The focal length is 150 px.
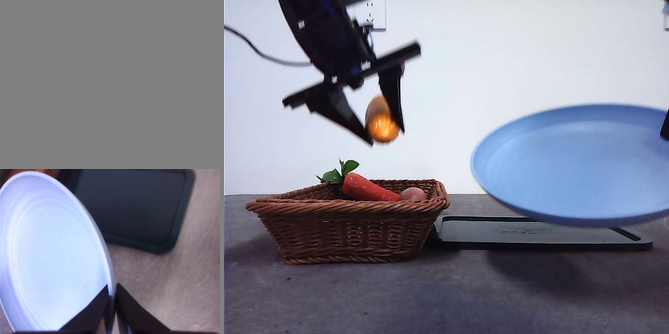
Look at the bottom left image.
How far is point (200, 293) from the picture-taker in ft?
0.705

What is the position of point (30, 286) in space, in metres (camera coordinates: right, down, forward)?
(-0.105, 0.045, 0.199)

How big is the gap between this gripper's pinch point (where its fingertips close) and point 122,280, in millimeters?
127

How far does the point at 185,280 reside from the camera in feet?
0.736

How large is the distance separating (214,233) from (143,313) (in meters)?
0.212

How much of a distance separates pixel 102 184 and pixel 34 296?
9.23 inches

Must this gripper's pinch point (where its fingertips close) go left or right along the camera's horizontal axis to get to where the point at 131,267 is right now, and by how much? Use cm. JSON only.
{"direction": "right", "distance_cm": 3.0}

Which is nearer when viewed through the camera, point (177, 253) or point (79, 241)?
point (79, 241)

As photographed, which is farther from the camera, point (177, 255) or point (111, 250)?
point (111, 250)

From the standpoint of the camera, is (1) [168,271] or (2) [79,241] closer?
(2) [79,241]

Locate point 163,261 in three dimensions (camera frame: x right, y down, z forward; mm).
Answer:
(78, 16, 239)

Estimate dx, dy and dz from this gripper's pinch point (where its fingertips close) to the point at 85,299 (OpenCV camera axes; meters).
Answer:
(-0.027, 0.017, 0.024)

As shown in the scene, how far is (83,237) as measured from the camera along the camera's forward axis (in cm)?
13.7

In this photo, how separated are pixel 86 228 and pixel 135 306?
7.6 centimetres

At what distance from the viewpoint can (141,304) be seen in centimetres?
23.2

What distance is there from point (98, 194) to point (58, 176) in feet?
0.364

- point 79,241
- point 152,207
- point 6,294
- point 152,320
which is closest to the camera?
point 152,320

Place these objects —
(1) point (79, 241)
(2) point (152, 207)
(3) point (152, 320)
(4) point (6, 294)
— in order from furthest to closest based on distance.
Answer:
1. (2) point (152, 207)
2. (4) point (6, 294)
3. (1) point (79, 241)
4. (3) point (152, 320)

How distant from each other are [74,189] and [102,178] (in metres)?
0.062

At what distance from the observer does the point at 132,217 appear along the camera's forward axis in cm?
27.1

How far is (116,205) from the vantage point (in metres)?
0.287

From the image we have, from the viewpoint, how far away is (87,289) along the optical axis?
0.144 m

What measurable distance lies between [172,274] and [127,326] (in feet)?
0.582

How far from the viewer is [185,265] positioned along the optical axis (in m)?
0.229

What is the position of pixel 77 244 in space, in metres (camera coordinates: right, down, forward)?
(-0.033, -0.006, 0.144)

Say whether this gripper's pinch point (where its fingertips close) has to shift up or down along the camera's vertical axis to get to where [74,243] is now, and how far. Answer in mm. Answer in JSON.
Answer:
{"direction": "up", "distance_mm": 37}

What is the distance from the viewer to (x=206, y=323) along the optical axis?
8.03 inches
